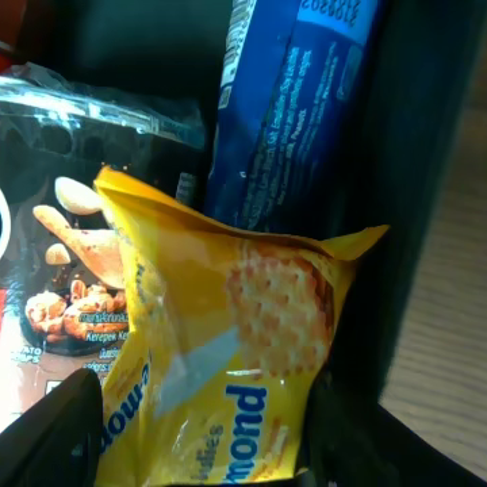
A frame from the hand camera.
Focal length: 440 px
If the screen darkens row by row starting at the bottom, which of the packet at pixel <295, 46> or the yellow snack pack goes dark first?
Answer: the yellow snack pack
Working up from the photo's lower edge, would the yellow snack pack be met later than the packet at pixel <295, 46>?
Answer: no
